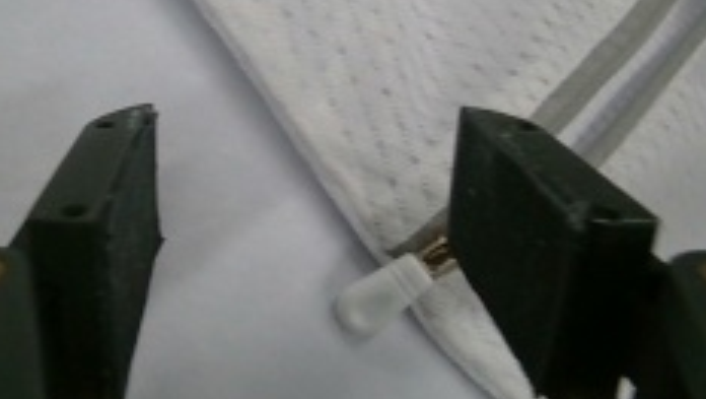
pixel (238, 71) depth beyond pixel (591, 229) ... 2.6 inches
nearer the camera, pixel (531, 65) or pixel (275, 89) ... Pixel (275, 89)
spatial distance pixel (445, 95) to pixel (591, 229) ... 3.8 inches
spatial distance pixel (238, 71) to pixel (369, 290) ... 2.2 inches
pixel (482, 388) depth ... 6.2 inches
dist pixel (482, 388) to pixel (275, 89) ... 3.2 inches
